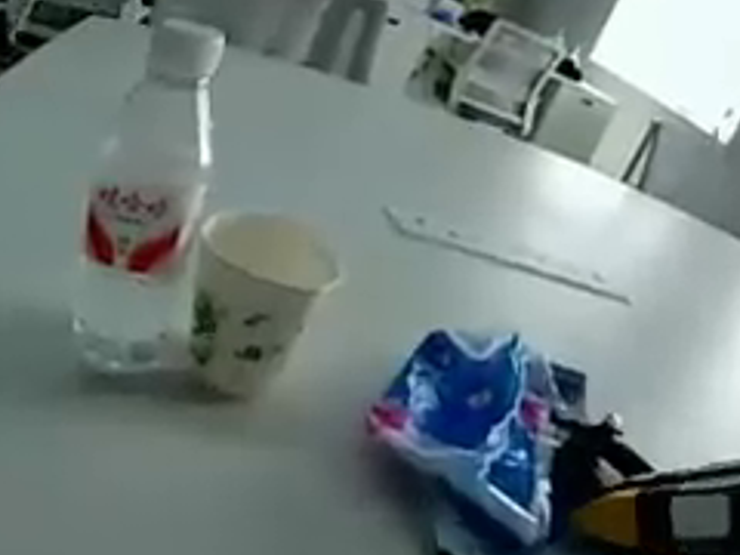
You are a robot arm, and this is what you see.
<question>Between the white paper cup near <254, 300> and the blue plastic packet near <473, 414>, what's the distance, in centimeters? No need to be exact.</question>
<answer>14 cm.</answer>
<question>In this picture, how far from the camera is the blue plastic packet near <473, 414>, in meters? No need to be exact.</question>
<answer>0.36 m.</answer>
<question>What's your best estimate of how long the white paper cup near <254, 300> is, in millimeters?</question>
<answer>93 mm.</answer>
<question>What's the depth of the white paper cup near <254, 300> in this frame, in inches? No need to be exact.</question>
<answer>12 in.</answer>
